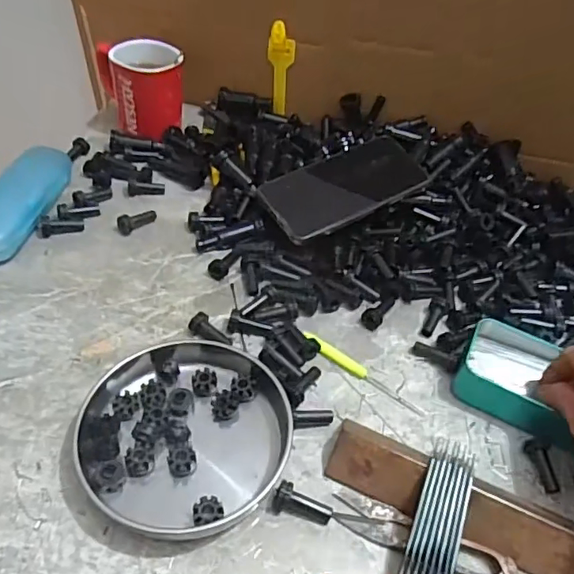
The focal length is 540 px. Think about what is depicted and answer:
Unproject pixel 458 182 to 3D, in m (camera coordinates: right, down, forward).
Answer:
(0.190, -0.116, 0.594)

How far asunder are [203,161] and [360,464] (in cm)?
37.6

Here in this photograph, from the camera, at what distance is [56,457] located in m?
0.362

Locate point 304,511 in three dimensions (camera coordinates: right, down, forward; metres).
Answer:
(0.012, 0.148, 0.355)

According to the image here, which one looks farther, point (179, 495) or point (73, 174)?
point (73, 174)

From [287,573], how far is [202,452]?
0.323 feet

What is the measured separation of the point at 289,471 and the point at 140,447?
0.340 feet

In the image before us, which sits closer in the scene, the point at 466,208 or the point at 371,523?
the point at 371,523

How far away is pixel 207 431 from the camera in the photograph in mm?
395

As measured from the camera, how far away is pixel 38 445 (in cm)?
36.6

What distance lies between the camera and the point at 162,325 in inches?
17.75

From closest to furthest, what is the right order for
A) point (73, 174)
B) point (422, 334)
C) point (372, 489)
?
1. point (372, 489)
2. point (422, 334)
3. point (73, 174)

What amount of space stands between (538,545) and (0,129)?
5.743ft

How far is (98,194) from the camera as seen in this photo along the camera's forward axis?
0.546 meters

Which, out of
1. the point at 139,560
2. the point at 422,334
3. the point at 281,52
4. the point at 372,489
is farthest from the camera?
the point at 281,52

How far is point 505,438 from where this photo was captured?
0.412m

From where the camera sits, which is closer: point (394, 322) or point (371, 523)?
point (371, 523)

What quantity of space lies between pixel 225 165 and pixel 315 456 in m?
0.320

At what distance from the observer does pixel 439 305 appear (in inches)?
19.35

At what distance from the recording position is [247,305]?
1.539 ft

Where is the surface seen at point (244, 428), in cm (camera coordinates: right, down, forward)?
(-3.1, 10.4, 39.4)

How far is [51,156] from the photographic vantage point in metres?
0.545

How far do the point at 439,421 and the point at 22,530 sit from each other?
29.7 centimetres
